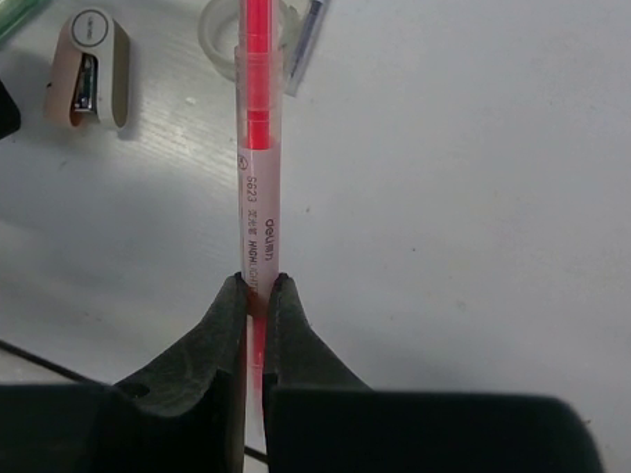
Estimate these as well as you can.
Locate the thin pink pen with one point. (258,143)
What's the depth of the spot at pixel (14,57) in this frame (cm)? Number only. 30.8
